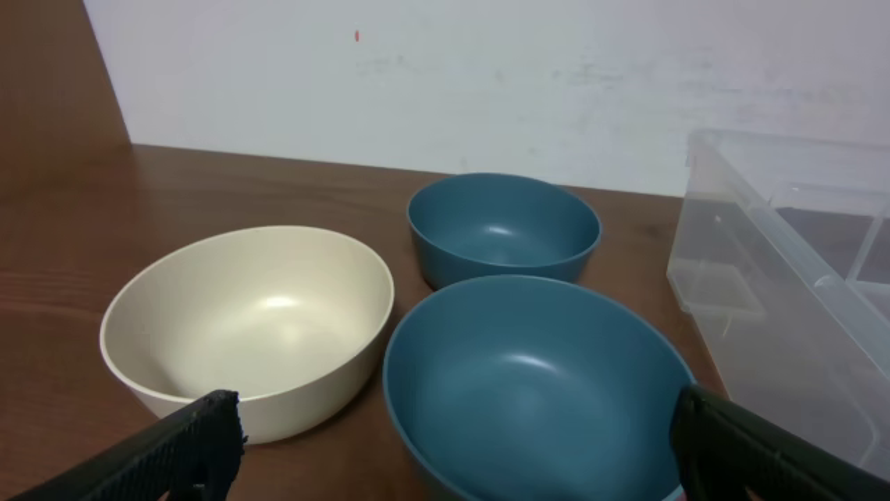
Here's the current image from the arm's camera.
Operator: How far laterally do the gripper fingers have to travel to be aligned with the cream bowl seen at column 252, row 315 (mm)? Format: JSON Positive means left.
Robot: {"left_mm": 153}
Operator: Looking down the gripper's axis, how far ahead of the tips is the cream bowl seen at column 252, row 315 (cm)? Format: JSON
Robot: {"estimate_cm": 22}
